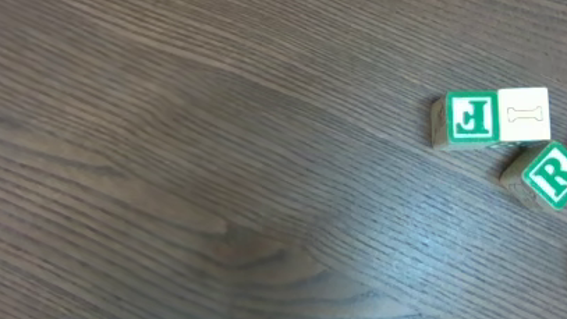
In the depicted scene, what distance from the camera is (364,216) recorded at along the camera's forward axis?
27.9 cm

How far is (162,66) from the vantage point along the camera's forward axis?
0.975 feet

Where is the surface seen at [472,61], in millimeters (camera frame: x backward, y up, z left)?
(-288, 62, -121)

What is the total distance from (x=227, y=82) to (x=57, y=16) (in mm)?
119

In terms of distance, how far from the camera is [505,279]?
0.270m

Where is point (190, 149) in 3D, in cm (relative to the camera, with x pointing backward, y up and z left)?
(-29.0, 0.6, 5.8)

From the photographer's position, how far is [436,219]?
10.90 inches

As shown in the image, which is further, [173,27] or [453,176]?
[173,27]

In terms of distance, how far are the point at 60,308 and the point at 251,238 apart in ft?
0.414

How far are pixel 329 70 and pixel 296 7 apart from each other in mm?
46

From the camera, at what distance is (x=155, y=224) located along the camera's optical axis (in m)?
0.285

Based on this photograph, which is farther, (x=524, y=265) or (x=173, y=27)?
(x=173, y=27)

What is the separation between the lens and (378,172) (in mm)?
282

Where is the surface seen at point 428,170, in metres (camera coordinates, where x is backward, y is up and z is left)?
(-0.281, -0.007, -0.091)

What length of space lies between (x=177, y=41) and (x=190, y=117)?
0.165 feet

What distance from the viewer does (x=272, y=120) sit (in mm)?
289

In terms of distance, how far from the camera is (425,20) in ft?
0.960

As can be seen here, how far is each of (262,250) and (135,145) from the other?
104 mm

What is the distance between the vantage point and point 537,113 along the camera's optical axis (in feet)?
0.822

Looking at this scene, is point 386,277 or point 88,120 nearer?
point 386,277

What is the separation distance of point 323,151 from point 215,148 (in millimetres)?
68
